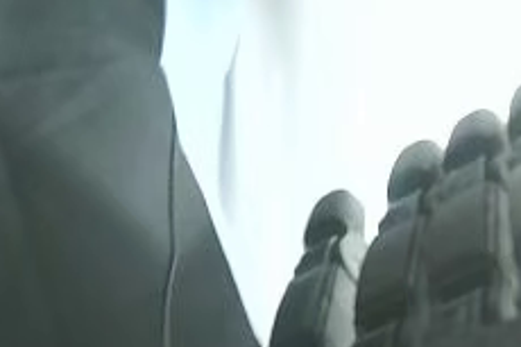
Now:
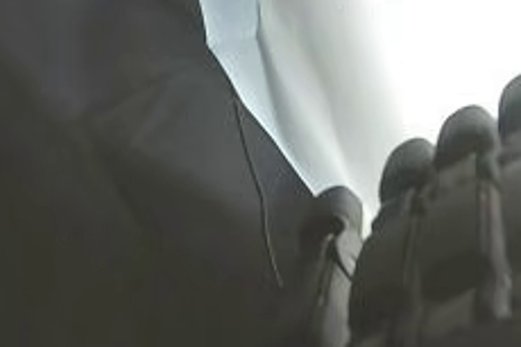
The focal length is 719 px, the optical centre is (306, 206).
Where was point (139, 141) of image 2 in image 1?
[51, 122]
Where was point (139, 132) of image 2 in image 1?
[54, 112]
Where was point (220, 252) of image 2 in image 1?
[107, 276]
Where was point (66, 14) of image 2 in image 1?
out of view
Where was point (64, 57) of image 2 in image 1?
out of view
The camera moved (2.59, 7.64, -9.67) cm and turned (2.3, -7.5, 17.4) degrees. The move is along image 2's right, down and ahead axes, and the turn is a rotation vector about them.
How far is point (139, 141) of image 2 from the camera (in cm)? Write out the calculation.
Same point in image 1: (51, 122)
Lens distortion: small
Corrected for the turn = (51, 122) rotated by (-2.3, 7.5, -17.4) degrees = (143, 216)
Shift in y = 216 - 141 = 75 px
Pixels from centre = 216 - 206 = 10 px
Depth = (focal length * move down - pixels from centre * move ahead) / shift = (719 * 7.64 - 10 * (-9.67)) / 75 = (5493.16 - (-96.7)) / 75 = 5589.86 / 75 = 74.5 cm
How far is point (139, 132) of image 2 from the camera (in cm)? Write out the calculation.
Same point in image 1: (54, 112)
Lens distortion: small
Corrected for the turn = (54, 112) rotated by (-2.3, 7.5, -17.4) degrees = (143, 206)
Shift in y = 206 - 132 = 74 px
Pixels from centre = 206 - 206 = 0 px
Depth = (focal length * move down - pixels from centre * move ahead) / shift = (719 * 7.64 - 0 * (-9.67)) / 74 = (5493.16 - 0) / 74 = 5493.16 / 74 = 74.2 cm
